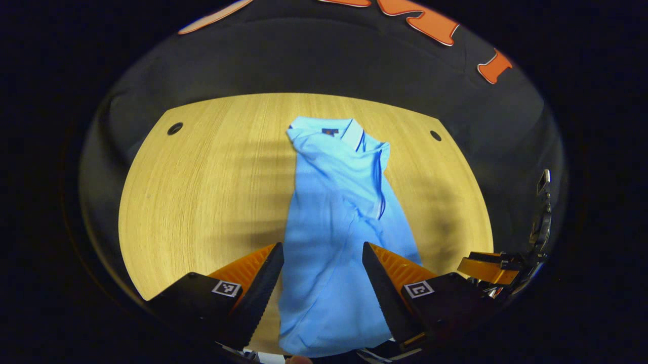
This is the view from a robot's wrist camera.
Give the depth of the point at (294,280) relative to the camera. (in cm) About 20.8 cm.
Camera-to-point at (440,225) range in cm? About 30.4 cm.
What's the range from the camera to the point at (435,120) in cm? About 56.0 cm.
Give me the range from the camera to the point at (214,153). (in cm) About 29.6 cm.
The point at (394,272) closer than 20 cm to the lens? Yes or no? Yes.
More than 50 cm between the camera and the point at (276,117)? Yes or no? No.
